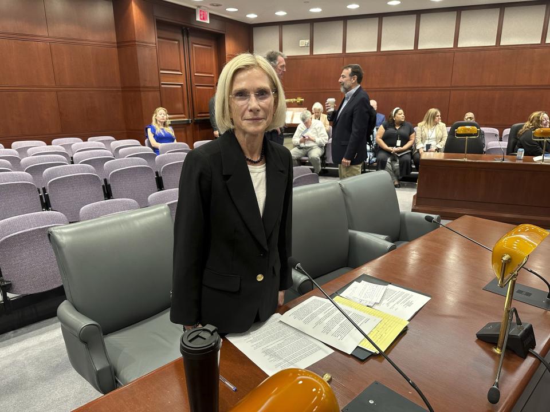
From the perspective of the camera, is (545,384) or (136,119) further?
(136,119)

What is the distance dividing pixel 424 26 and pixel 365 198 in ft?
24.5

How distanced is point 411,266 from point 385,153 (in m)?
5.15

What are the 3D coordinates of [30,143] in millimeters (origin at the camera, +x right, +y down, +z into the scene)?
(-4036, -1024, 6309)

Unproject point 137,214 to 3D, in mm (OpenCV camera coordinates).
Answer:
(-632, 41, 1765)

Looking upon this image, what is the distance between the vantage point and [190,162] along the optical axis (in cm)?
111

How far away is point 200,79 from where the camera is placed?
912 centimetres

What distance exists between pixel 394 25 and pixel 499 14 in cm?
206

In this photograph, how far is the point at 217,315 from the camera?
119cm

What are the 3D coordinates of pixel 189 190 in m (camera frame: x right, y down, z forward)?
(-0.25, -0.05, 1.11)

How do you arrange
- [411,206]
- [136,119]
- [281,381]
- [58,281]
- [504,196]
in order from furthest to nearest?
[136,119] → [411,206] → [504,196] → [58,281] → [281,381]

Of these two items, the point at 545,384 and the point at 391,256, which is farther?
the point at 391,256

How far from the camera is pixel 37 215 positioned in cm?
235

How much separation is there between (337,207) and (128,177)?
2194mm

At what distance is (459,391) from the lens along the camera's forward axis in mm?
968

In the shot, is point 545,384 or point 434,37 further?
point 434,37

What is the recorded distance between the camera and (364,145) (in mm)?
4066

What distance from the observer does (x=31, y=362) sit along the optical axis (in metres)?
2.11

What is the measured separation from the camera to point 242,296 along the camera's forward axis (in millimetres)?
1189

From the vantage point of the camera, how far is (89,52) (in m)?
7.40

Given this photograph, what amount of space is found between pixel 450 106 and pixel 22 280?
8.71m

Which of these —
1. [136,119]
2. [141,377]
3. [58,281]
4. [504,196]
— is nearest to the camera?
[141,377]

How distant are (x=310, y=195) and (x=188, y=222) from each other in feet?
4.10
